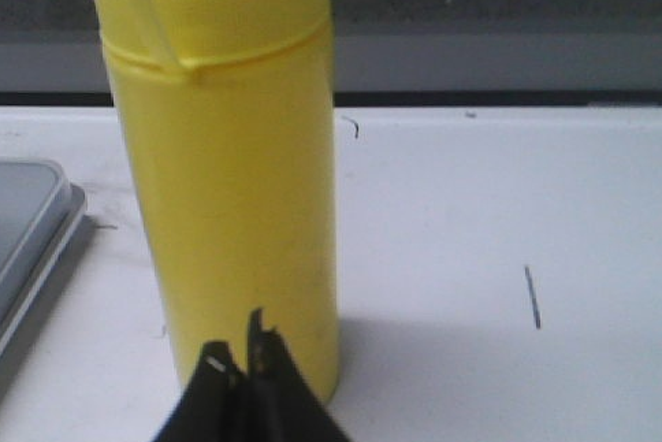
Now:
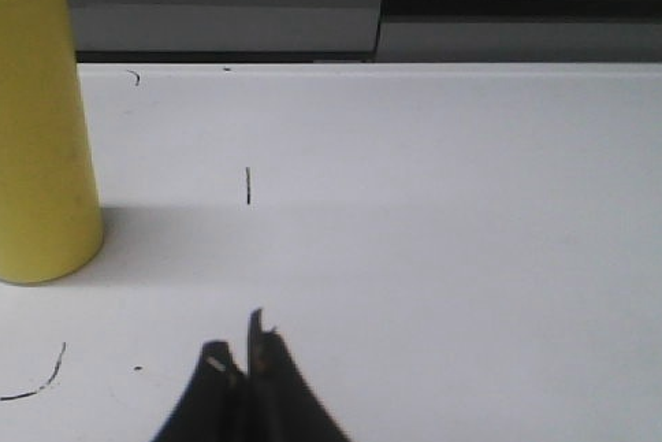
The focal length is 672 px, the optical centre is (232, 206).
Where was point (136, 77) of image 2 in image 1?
[354, 126]
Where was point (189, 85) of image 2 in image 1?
[425, 136]
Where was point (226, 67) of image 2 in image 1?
[469, 113]
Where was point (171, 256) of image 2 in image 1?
[441, 405]
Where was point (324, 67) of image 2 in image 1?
[610, 111]
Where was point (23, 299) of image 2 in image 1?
out of view
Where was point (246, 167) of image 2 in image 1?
[525, 266]
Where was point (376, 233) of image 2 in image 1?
out of view
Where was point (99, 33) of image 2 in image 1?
hidden
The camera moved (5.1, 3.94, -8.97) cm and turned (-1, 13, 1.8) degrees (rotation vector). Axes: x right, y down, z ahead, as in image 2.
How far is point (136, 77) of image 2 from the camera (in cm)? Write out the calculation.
In image 1: (354, 126)
Lens distortion: small
Without the rotation = (354, 126) rotated by (1, -13, -1.8) degrees = (198, 114)
Shift in x = 198 - 136 = 62 px
Pixels from centre = 198 - 232 = -34 px
Depth = (focal length * move right - pixels from centre * move ahead) / shift = (672 * 5.1 - (-34) * (-8.97)) / 62 = (3427.2 - 304.98) / 62 = 3122.22 / 62 = 50.4 cm
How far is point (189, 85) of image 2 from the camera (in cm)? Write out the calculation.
In image 1: (425, 136)
Lens distortion: small
Without the rotation = (425, 136) rotated by (1, -13, -1.8) degrees = (265, 123)
Shift in x = 265 - 189 = 76 px
Pixels from centre = 265 - 232 = 33 px
Depth = (focal length * move right - pixels from centre * move ahead) / shift = (672 * 5.1 - 33 * (-8.97)) / 76 = (3427.2 - (-296.01)) / 76 = 3723.21 / 76 = 49.0 cm
